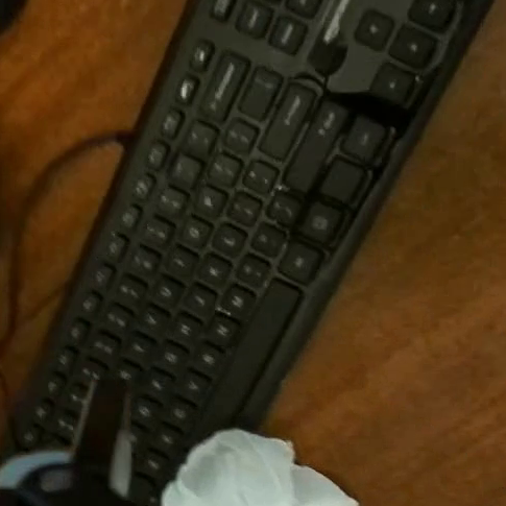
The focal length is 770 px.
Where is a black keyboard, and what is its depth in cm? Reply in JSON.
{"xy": [322, 38], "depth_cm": 38.6}
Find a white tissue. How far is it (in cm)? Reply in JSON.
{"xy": [267, 505], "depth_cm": 42.4}
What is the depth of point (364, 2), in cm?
37.8
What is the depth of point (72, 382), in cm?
46.3
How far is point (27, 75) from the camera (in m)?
0.45
